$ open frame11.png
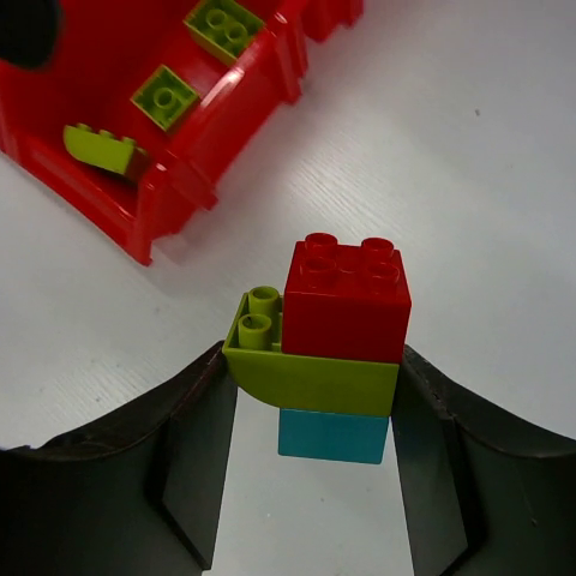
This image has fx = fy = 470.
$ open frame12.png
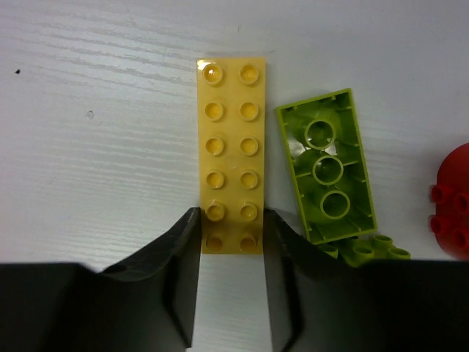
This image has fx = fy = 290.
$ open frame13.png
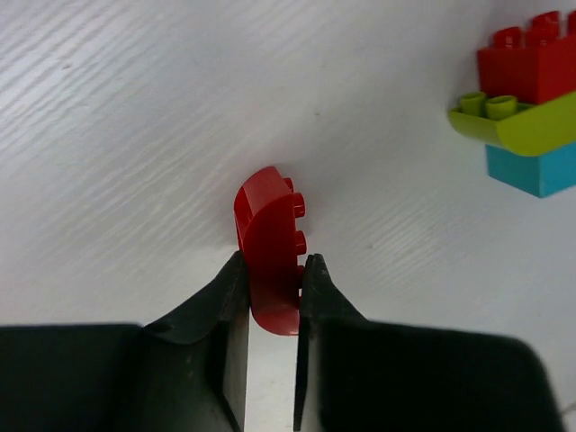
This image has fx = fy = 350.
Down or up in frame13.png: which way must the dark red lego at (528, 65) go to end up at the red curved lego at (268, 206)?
down
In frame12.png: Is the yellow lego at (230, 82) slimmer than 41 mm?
yes
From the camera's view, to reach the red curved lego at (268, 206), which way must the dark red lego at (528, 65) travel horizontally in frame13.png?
left
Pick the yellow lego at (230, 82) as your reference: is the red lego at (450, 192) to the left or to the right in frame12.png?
right
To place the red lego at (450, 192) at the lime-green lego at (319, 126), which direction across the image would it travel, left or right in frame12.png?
left
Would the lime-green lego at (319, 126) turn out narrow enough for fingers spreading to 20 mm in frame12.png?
no
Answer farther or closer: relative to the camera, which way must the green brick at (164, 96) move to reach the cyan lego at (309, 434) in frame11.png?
closer
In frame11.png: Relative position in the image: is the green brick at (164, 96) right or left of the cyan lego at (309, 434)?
left
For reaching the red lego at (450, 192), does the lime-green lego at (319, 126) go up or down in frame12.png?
down
